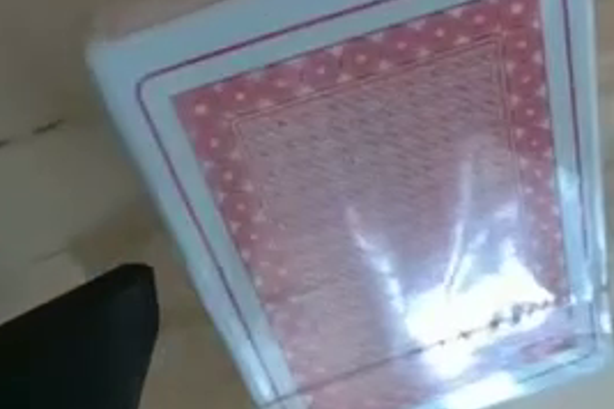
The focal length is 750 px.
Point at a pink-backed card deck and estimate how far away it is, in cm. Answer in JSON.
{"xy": [373, 178], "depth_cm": 13.0}
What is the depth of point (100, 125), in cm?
12.0
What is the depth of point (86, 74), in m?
0.115
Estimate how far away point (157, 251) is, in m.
0.135
